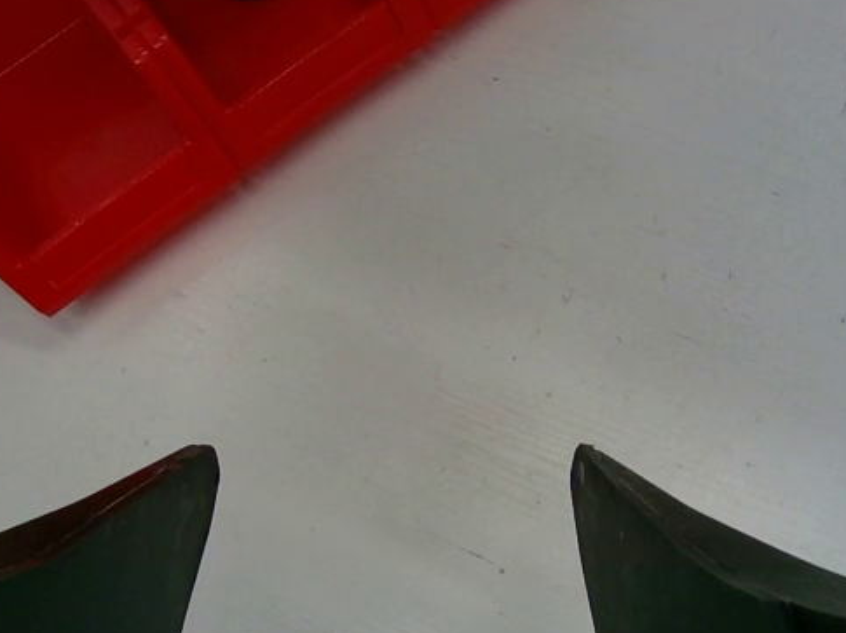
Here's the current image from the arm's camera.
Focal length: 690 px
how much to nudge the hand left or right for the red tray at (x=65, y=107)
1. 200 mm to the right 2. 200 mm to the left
2
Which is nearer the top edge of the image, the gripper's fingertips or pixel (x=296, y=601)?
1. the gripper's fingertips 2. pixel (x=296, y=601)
1
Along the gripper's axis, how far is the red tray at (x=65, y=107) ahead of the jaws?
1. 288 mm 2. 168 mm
1
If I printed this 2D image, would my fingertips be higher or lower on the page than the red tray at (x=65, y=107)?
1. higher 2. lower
2
